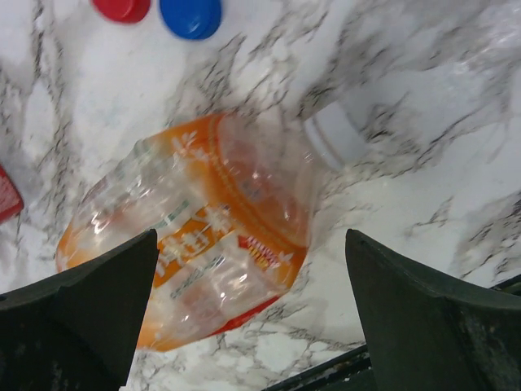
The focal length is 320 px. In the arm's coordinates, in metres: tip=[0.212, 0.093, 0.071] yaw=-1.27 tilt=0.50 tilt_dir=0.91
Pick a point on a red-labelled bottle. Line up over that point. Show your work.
Red-labelled bottle: at (11, 204)
Spot straight below the gripper: (257, 228)
Offset right in the image ~ -0.196 m
Offset up in the image ~ -0.020 m, after correcting for the viewing angle (in raw pixels, the point is above the landing spot)
Image right, in the arm's axes = (cos(yaw), sin(yaw)) = (cos(-1.27), sin(-1.27)) = (0.296, -0.955)
Image up, in the arm's axes = (-sin(yaw), cos(yaw)) = (0.955, 0.296)
Move = offset right * image right + offset up * image up = -0.196 * (0.296, -0.955) + (-0.020) * (0.955, 0.296) = (-0.077, 0.181) m
Target = tip + move = (0.212, 0.093) + (-0.077, 0.181) = (0.135, 0.274) m
Length of the move = sqrt((-0.077)**2 + 0.181**2) = 0.197 m
Lined up to begin with (within 0.02 m)? 0.197 >= 0.02, so no
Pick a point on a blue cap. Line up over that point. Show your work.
Blue cap: at (192, 19)
Spot straight below the gripper: (257, 228)
Offset right in the image ~ -0.042 m
Offset up in the image ~ 0.093 m
Image right, in the arm's axes = (cos(yaw), sin(yaw)) = (cos(-1.27), sin(-1.27)) = (0.296, -0.955)
Image up, in the arm's axes = (-sin(yaw), cos(yaw)) = (0.955, 0.296)
Move = offset right * image right + offset up * image up = -0.042 * (0.296, -0.955) + 0.093 * (0.955, 0.296) = (0.076, 0.068) m
Target = tip + move = (0.212, 0.093) + (0.076, 0.068) = (0.288, 0.161) m
Length of the move = sqrt(0.076**2 + 0.068**2) = 0.102 m
Lined up to begin with (within 0.02 m)? 0.102 >= 0.02, so no
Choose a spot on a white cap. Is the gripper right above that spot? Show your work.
White cap: at (331, 133)
Spot straight below the gripper: (257, 228)
Offset right in the image ~ 0.031 m
Offset up in the image ~ 0.044 m
Image right, in the arm's axes = (cos(yaw), sin(yaw)) = (cos(-1.27), sin(-1.27)) = (0.296, -0.955)
Image up, in the arm's axes = (-sin(yaw), cos(yaw)) = (0.955, 0.296)
Move = offset right * image right + offset up * image up = 0.031 * (0.296, -0.955) + 0.044 * (0.955, 0.296) = (0.051, -0.017) m
Target = tip + move = (0.212, 0.093) + (0.051, -0.017) = (0.263, 0.076) m
Length of the move = sqrt(0.051**2 + (-0.017)**2) = 0.054 m
Lined up (within 0.02 m)? 0.054 >= 0.02, so no
